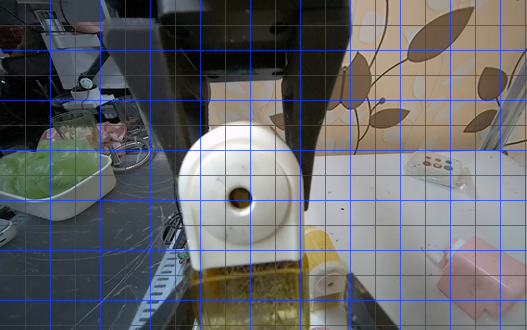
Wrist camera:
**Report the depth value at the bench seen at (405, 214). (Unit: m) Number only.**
0.420

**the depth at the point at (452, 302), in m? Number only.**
0.281

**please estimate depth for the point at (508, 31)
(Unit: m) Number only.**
0.504

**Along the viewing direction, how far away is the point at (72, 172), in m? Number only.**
0.482

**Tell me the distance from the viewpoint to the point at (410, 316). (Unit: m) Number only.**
0.273

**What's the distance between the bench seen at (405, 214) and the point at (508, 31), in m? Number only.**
0.511

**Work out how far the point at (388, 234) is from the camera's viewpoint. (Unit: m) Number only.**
0.383

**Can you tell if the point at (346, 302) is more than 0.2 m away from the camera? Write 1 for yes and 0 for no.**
0

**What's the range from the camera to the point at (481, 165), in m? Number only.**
0.529

